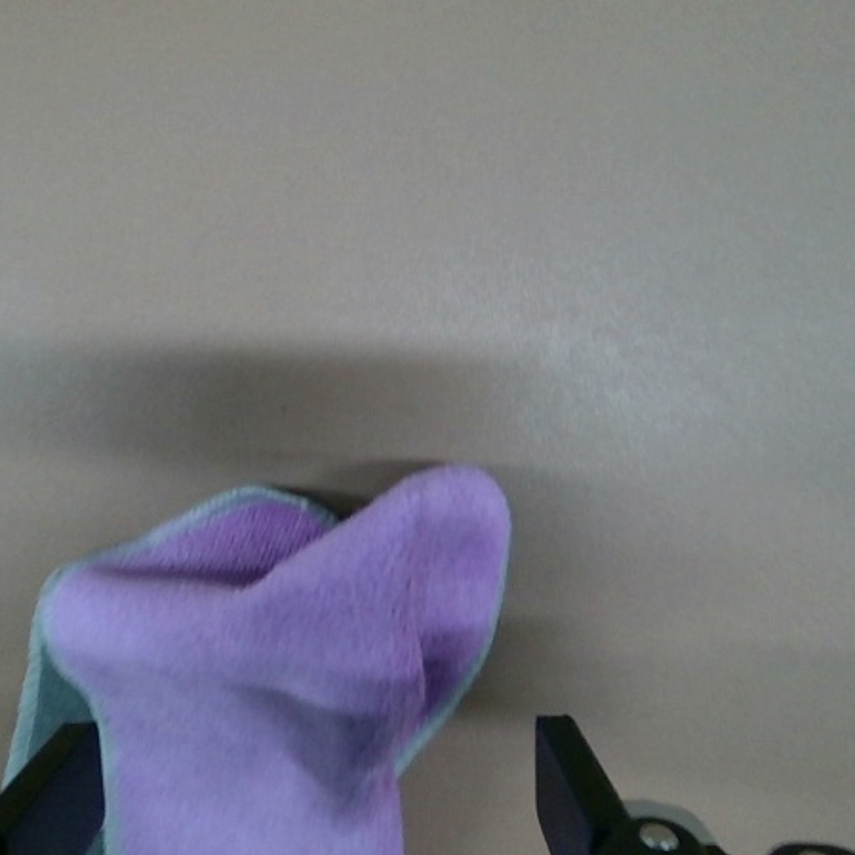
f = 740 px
Measured against the claw, the purple folds at (x=273, y=705) lie left.
The forward distance from the fingertips along the gripper's pointing direction to the purple folds at (x=273, y=705) is 28 millimeters.
